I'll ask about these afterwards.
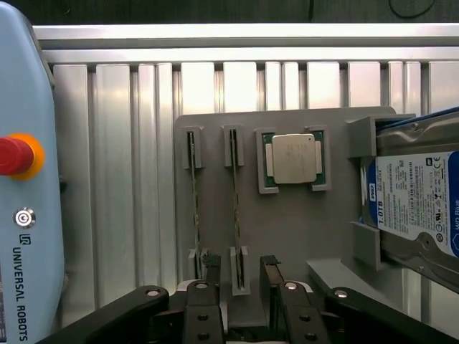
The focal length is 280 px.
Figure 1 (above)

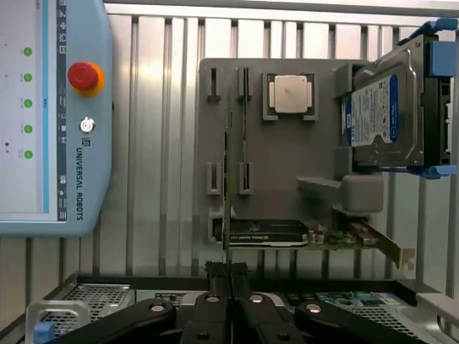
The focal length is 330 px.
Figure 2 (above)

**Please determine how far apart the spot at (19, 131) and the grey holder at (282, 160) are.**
11.8 inches

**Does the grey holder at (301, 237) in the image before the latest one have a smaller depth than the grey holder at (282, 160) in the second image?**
yes

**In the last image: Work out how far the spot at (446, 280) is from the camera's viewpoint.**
16.9 inches

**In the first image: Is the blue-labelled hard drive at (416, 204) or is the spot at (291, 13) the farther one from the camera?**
the spot at (291, 13)

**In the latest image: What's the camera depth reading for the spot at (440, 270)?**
16.8 inches

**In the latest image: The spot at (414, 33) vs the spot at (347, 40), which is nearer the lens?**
the spot at (414, 33)

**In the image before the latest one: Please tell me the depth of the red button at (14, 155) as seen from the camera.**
8.1 inches

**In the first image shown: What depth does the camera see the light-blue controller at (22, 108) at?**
8.8 inches

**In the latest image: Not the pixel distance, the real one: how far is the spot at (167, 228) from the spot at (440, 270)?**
13.6 inches

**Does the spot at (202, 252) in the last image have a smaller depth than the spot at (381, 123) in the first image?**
no

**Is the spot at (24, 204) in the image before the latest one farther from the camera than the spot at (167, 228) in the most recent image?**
no

